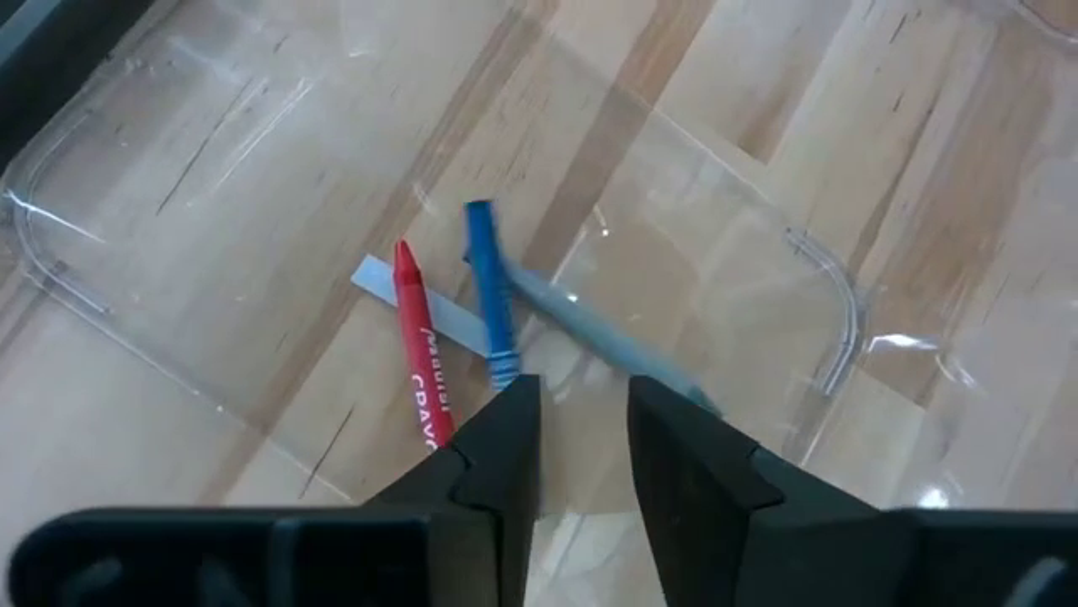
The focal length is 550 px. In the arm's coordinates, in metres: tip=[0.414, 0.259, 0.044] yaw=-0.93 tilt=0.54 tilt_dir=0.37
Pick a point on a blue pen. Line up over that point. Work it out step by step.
Blue pen: at (502, 359)
Going straight down, the gripper lands at: (550, 403)
Error right in the image: about -0.015 m
Error up in the image: about 0.012 m
Image right, in the arm's axes = (cos(yaw), sin(yaw)) = (cos(-0.93), sin(-0.93)) = (0.598, -0.802)
Image up, in the arm's axes = (-sin(yaw), cos(yaw)) = (0.802, 0.598)
Move = error right * image right + error up * image up = -0.015 * (0.598, -0.802) + 0.012 * (0.802, 0.598) = (0.001, 0.019) m
Target = tip + move = (0.414, 0.259) + (0.001, 0.019) = (0.415, 0.278) m
Distance to move = sqrt(0.001^2 + 0.019^2) = 0.019 m
Lined up before moving (within 0.02 m)? 0.019 < 0.02, so yes
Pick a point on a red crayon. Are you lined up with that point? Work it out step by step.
Red crayon: at (416, 327)
Going straight down, the gripper lands at: (550, 403)
Error right in the image: about -0.039 m
Error up in the image: about 0.020 m
Image right, in the arm's axes = (cos(yaw), sin(yaw)) = (cos(-0.93), sin(-0.93)) = (0.598, -0.802)
Image up, in the arm's axes = (-sin(yaw), cos(yaw)) = (0.802, 0.598)
Move = error right * image right + error up * image up = -0.039 * (0.598, -0.802) + 0.020 * (0.802, 0.598) = (-0.007, 0.043) m
Target = tip + move = (0.414, 0.259) + (-0.007, 0.043) = (0.407, 0.302) m
Distance to move = sqrt((-0.007)^2 + 0.043^2) = 0.044 m
Lined up (within 0.02 m)? 0.044 >= 0.02, so no
